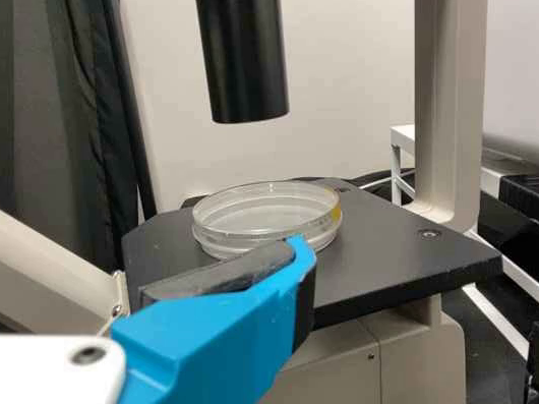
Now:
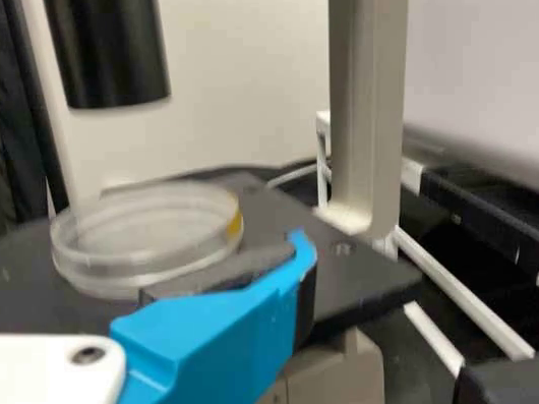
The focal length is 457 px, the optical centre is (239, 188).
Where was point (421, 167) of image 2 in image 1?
[500, 176]
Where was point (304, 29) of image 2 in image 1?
[379, 48]
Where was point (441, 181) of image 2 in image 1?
[520, 188]
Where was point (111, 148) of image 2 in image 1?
[194, 162]
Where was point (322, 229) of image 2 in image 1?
[412, 220]
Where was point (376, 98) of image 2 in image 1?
[458, 108]
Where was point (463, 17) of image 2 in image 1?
[538, 36]
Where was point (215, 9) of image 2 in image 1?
[292, 33]
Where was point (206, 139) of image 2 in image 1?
[282, 155]
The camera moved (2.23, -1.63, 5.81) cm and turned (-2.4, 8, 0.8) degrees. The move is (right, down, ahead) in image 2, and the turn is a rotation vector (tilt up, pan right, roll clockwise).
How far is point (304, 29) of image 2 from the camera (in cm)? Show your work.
Same point in image 1: (379, 48)
Lens distortion: small
Without the rotation = (379, 48) rotated by (2.4, -8, -0.8) degrees = (311, 30)
Shift in x = 311 − 304 = 7 px, too small to triangulate
Depth by eye ≈ 100.4 cm
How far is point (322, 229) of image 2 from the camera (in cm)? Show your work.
Same point in image 1: (412, 220)
Lens distortion: small
Without the rotation = (412, 220) rotated by (2.4, -8, -0.8) degrees = (342, 198)
Shift in y = 198 − 229 = -31 px
Pixels from centre = 198 − 188 = 10 px
Depth = (focal length × move down − pixels from centre × move ahead) / shift = (457 × (-1.63) − 10 × 5.81) / (-31) = (-744.91 − 58.1) / (-31) = -803.01 / (-31) = 25.9 cm
